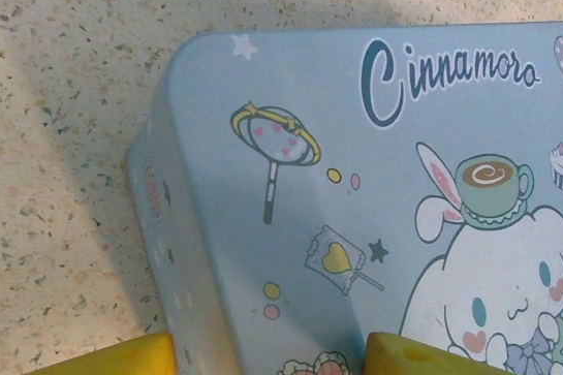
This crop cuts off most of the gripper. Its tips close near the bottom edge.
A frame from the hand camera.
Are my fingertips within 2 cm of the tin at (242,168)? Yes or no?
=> no
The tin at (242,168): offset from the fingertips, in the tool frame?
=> 0.6 cm left, 4.3 cm up and 1.0 cm forward
